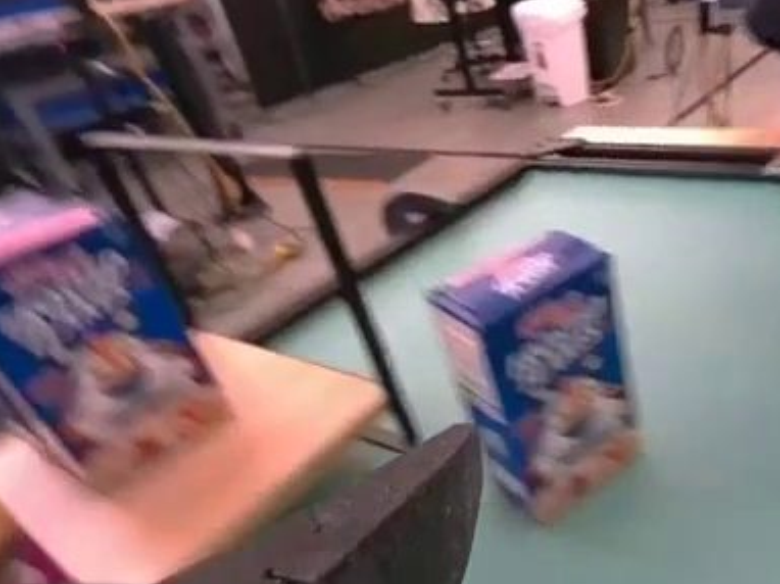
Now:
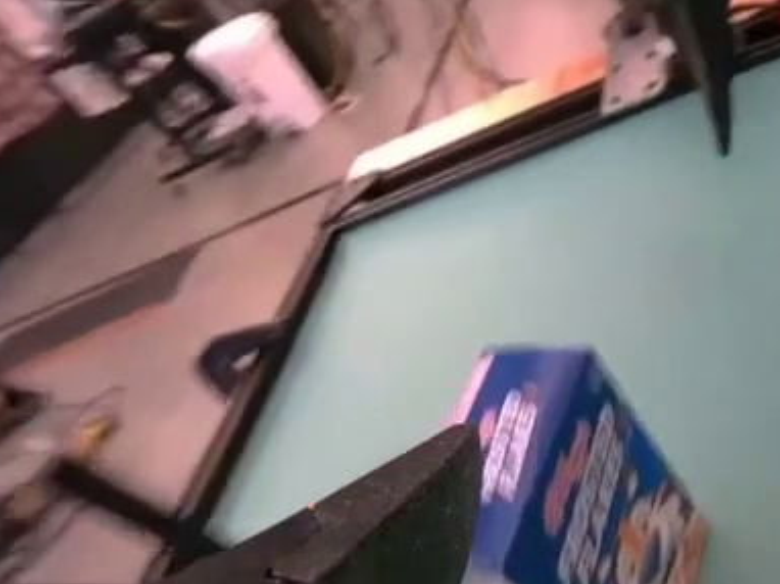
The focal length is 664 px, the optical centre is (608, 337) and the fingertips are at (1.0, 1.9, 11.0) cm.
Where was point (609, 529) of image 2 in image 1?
[561, 376]
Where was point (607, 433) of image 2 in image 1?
[592, 316]
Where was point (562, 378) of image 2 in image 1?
[583, 264]
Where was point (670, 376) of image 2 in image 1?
[682, 360]
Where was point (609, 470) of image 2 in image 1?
[581, 339]
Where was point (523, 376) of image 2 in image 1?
[561, 250]
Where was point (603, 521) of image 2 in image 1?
[560, 366]
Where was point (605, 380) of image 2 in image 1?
[608, 284]
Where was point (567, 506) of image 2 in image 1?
[539, 332]
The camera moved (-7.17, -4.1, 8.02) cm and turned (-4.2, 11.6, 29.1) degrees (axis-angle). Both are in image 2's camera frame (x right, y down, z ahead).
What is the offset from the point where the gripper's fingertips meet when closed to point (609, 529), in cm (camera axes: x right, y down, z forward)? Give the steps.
Match in image 1: (561, 376)
Lens distortion: small
Corrected for the turn = (561, 376) rotated by (4.2, -11.6, -29.1) degrees = (442, 382)
Disparity in x = 442 − 609 = -167 px
Pixels from centre = 442 − 608 = -166 px
Depth = (focal length × move right − pixels from centre × move ahead) / disparity = (664 × (-7.17) − (-166) × 8.02) / (-167) = (-4760.88 − (-1331.32)) / (-167) = -3429.56 / (-167) = 20.5 cm
Right of the camera = (x − centre x) × depth / focal length = (609 − 608) × 20.5 / 664 = 0.0 cm
Down from the camera = (y − centre y) × depth / focal length = (529 − 337) × 20.5 / 664 = 5.9 cm
From the fingertips = (right, down, depth) − fingertips = (0.0, 5.9, 20.5) − (1.0, 1.9, 11.0) = (-1.0, 4.0, 9.5) cm
Is that point where the fingertips would close? no
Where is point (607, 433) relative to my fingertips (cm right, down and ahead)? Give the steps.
Match in image 1: (592, 316)
Lens distortion: small
Corrected for the turn = (592, 316) rotated by (4.2, -11.6, -29.1) degrees = (439, 313)
Disparity in x = 439 − 607 = -168 px
Pixels from centre = 439 − 608 = -169 px
Depth = (focal length × move right − pixels from centre × move ahead) / disparity = (664 × (-7.17) − (-169) × 8.02) / (-168) = (-4760.88 − (-1355.38)) / (-168) = -3405.5 / (-168) = 20.3 cm
Right of the camera = (x − centre x) × depth / focal length = (607 − 608) × 20.3 / 664 = 0.0 cm
Down from the camera = (y − centre y) × depth / focal length = (433 − 337) × 20.3 / 664 = 2.9 cm
From the fingertips = (right, down, depth) − fingertips = (0.0, 2.9, 20.3) − (1.0, 1.9, 11.0) = (-1.0, 1.0, 9.3) cm
Is that point where the fingertips would close? no
